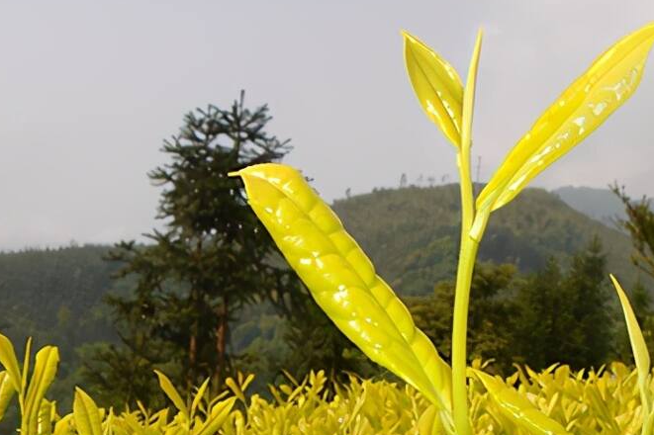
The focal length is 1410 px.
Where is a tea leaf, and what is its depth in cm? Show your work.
Location: (344, 279)
Edge pixels: (253, 166), (447, 409)
Span in pixels = sqrt((447 - 253)^2 + (409 - 166)^2) = 311 px
True span: about 6.7 cm
Distance from the camera = focal length * true span / span in pixels = 1410 * 6.7 / 311 = 30.4 cm
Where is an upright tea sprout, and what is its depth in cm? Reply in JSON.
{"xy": [380, 302], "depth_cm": 30.5}
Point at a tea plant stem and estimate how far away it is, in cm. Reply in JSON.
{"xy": [462, 375], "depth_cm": 30.4}
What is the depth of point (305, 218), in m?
0.305
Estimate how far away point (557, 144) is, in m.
0.304
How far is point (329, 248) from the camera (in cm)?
30.5
